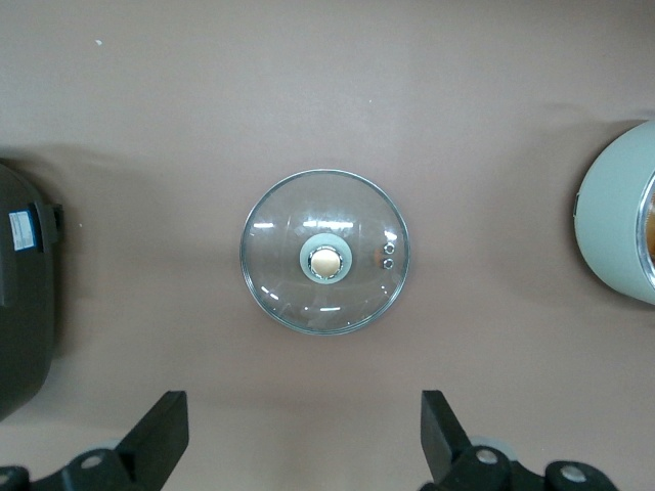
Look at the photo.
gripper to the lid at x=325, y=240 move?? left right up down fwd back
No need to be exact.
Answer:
0 centimeters to the right, 4 centimeters up and 37 centimeters forward in the hand's frame.
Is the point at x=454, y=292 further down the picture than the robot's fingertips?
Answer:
No.
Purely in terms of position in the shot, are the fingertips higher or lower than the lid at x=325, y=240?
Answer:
In the shot, the fingertips appear lower than the lid at x=325, y=240.
